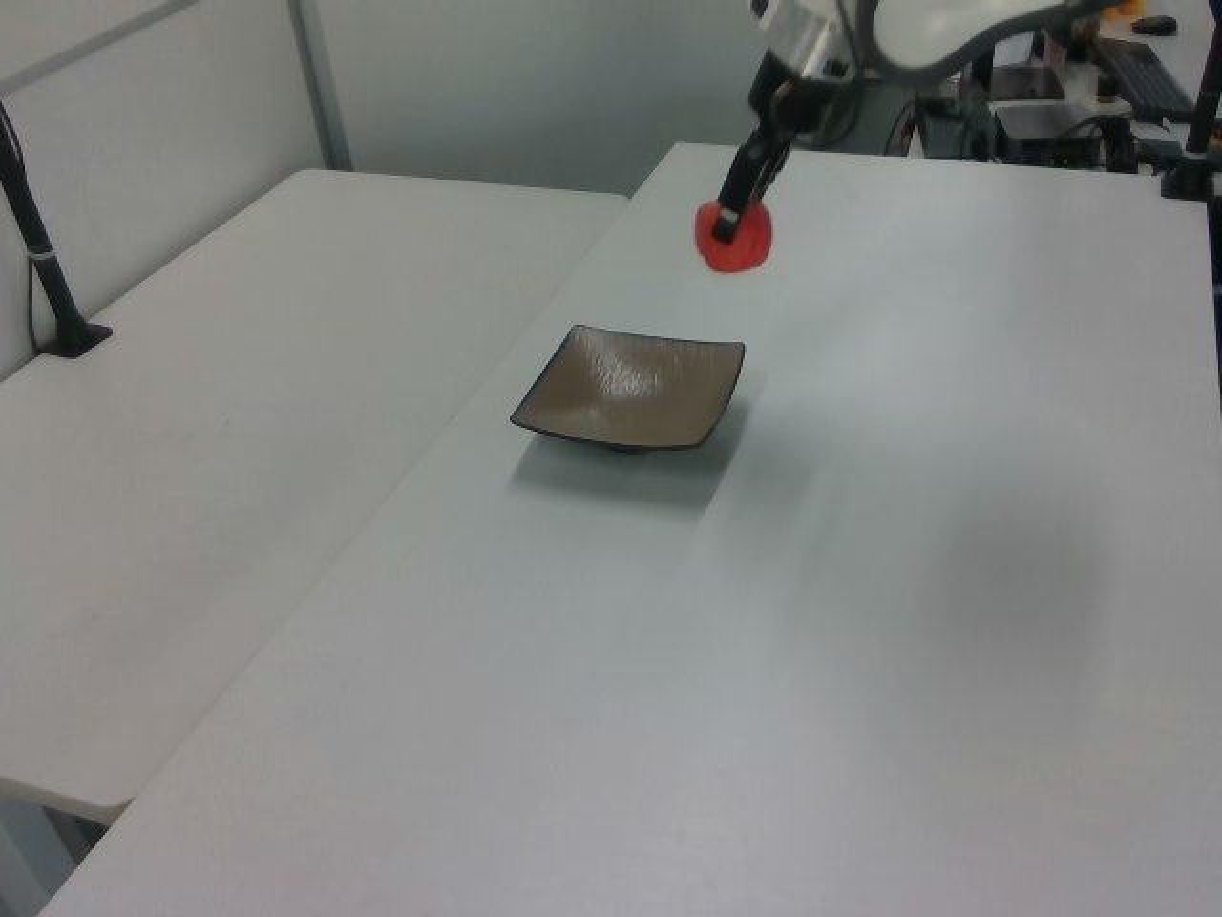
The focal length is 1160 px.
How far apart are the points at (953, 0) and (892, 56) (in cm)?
5.8
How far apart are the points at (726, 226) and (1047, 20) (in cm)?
35.2
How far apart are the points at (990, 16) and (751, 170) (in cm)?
25.7
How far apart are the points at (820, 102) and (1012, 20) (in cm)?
21.6
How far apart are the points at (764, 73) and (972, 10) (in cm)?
22.8
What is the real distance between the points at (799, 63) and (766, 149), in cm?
8.3
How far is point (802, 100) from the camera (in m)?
1.033
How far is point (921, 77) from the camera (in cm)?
89.5
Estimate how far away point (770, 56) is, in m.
1.048
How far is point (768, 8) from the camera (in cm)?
104.0
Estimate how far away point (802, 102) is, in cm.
103.4
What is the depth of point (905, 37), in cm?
87.3
